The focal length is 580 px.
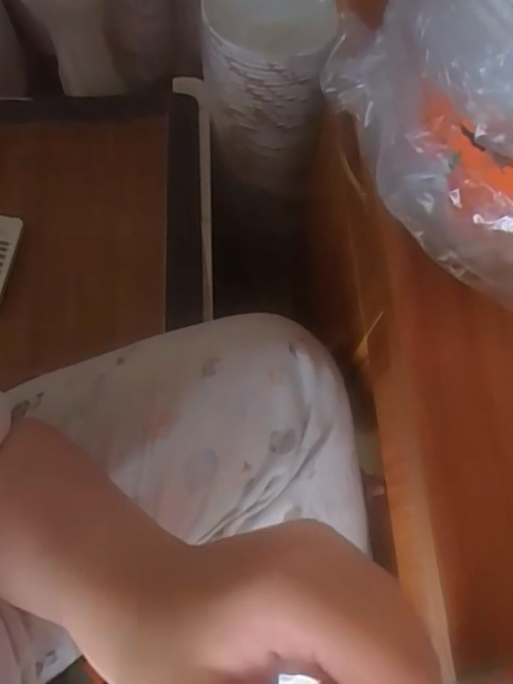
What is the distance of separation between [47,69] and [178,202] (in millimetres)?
371

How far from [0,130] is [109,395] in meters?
0.503

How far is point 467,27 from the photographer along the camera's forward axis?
0.668 feet

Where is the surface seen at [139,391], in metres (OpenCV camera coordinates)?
(-0.093, 0.039, 0.463)

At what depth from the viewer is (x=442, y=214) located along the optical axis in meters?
0.296

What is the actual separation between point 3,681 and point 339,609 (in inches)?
13.55

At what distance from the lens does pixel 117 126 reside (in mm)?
749

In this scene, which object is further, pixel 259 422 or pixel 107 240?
pixel 107 240

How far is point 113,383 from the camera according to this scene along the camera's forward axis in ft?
1.560

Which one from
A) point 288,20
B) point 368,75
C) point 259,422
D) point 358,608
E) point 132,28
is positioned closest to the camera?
point 358,608

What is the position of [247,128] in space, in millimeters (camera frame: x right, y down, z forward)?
(-13, -286, 758)

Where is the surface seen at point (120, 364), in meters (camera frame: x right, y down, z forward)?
(-0.114, 0.019, 0.487)

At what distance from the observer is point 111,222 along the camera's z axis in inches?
28.53

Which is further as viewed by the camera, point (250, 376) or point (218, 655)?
point (250, 376)

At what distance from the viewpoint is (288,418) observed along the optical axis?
44.9 cm

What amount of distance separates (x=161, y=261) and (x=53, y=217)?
0.508 ft

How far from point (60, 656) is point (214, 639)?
37.5 centimetres

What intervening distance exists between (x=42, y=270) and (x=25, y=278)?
0.89 inches

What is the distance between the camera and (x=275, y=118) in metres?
0.729

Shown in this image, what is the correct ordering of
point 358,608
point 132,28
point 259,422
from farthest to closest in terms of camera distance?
point 132,28 → point 259,422 → point 358,608

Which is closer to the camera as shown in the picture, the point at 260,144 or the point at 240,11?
the point at 240,11

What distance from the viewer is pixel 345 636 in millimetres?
166

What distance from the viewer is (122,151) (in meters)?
0.737
